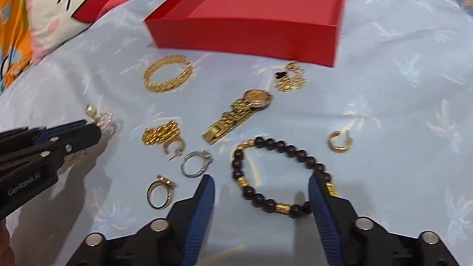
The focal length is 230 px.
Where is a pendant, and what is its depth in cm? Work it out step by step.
Position in the image: (289, 78)
Edge pixels: (274, 81), (304, 72)
Apparent size = sqrt((304 - 274)^2 + (81 - 72)^2) = 31 px
Physical size: about 3.1 cm
Depth = focal length * physical size / apparent size = 230 * 3.1 / 31 = 23.0 cm
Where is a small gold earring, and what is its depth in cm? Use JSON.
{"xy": [340, 142], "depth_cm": 16.6}
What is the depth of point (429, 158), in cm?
14.5
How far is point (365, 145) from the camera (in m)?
0.161
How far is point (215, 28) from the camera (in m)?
0.234
